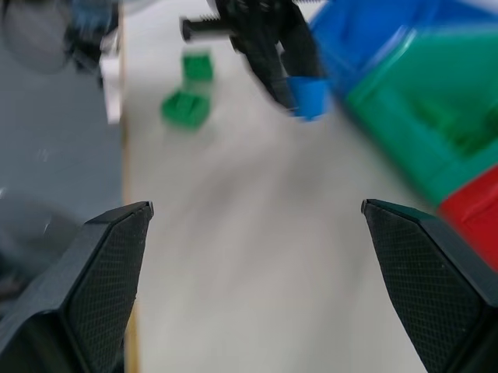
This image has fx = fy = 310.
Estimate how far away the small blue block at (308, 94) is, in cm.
18.5
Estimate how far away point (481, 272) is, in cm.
6.1
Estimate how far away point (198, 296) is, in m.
0.175
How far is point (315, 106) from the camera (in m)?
0.186
